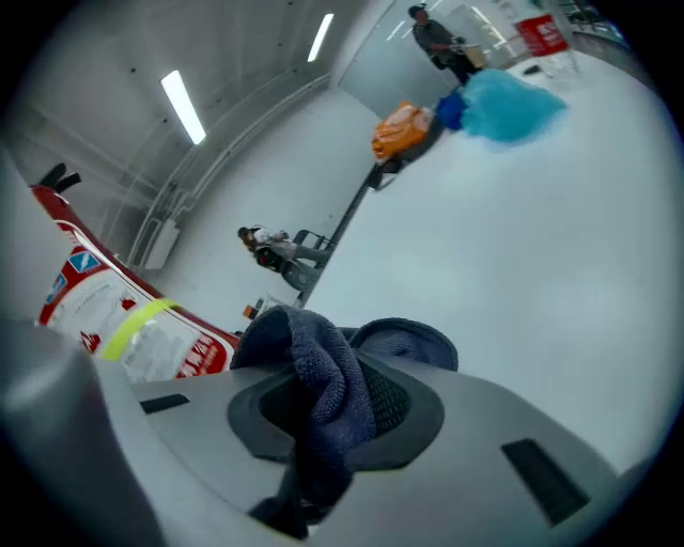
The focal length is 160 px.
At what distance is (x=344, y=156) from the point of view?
3714 mm

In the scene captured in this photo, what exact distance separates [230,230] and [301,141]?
2702 mm

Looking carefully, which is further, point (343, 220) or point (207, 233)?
point (343, 220)

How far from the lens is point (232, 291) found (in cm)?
306.1

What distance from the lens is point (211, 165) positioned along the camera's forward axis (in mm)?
2396

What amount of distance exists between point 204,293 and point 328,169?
13.216ft

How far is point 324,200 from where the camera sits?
366.9 cm

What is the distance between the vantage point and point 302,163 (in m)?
3.376

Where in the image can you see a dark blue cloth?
[320, 391]

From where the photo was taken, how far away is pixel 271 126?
296.3cm

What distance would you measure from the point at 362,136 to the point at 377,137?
5013 millimetres

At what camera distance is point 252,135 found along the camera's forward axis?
8.607 feet

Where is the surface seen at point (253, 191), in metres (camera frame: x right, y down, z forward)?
(-1.851, -1.717, 3.064)

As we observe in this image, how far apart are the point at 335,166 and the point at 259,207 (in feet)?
6.967

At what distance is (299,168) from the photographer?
3.363 meters

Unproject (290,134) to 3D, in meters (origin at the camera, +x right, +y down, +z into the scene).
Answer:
(-1.196, -3.331, 3.150)
